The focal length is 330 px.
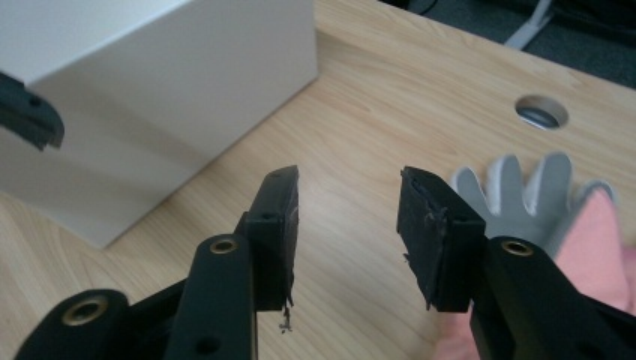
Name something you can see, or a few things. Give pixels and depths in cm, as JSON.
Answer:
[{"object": "box wall", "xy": [149, 96], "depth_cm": 23.0}]

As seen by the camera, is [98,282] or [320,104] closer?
[98,282]

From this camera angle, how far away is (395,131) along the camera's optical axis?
12.98 inches

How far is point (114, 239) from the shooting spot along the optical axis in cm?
27.6

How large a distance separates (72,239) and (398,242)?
278mm

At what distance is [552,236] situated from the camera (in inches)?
8.35

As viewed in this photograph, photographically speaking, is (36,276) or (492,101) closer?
(36,276)

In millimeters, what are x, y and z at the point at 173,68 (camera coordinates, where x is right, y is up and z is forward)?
(-104, 80, 233)

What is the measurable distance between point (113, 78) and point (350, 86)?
0.784 feet

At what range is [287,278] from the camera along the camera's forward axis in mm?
77

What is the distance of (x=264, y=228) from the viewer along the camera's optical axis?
7.3 centimetres

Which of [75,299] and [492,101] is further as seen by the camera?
[492,101]

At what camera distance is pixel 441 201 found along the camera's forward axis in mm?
81

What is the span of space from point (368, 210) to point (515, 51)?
0.29 m

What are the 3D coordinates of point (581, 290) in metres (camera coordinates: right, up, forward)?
(0.154, -0.065, 0.189)

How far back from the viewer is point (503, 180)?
10.26 inches

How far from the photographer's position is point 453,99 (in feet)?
1.15

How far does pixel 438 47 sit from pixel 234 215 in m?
0.32
